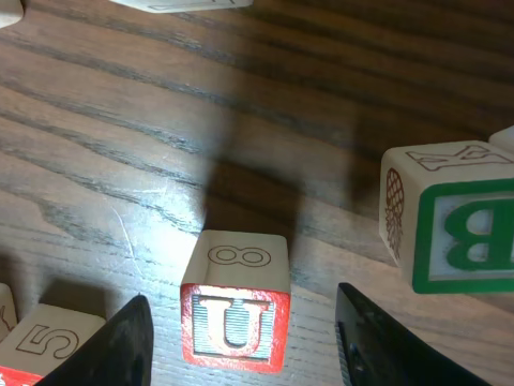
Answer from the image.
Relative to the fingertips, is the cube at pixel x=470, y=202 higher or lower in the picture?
higher
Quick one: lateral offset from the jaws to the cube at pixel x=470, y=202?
right by 2.1 in
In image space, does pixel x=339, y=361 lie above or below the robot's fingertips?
below
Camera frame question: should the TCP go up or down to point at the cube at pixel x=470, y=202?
up
